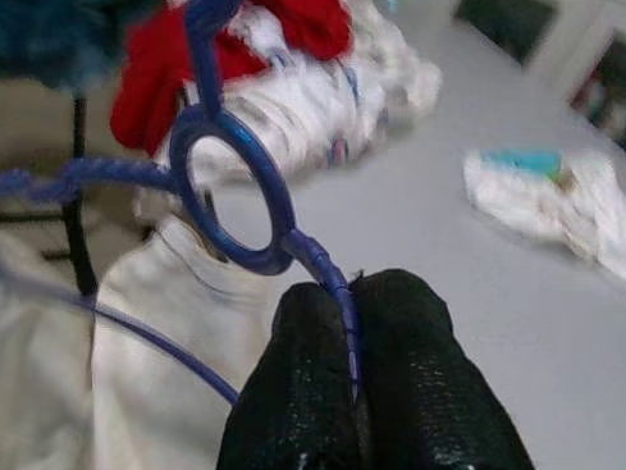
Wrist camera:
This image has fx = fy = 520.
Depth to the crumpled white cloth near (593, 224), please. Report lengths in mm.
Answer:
It's 550 millimeters away.
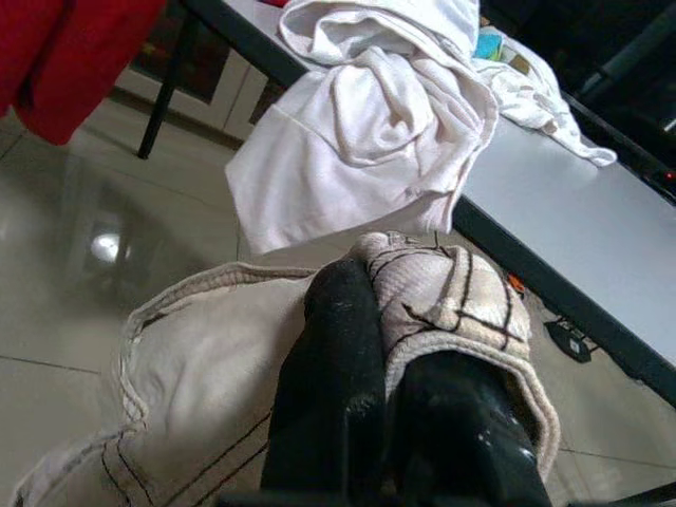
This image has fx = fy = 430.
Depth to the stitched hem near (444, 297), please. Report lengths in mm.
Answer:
It's 66 millimeters away.
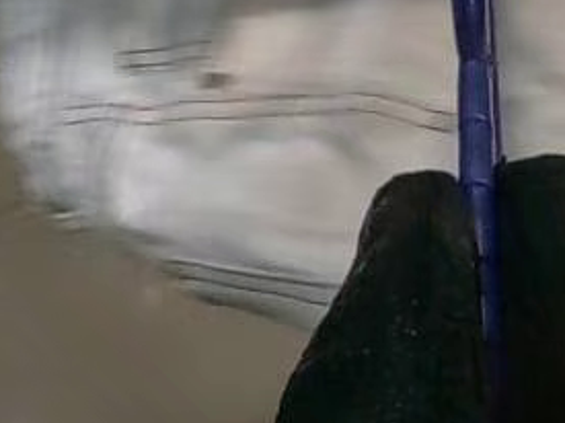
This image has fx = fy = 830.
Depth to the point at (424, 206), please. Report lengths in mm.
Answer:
It's 82 millimeters away.
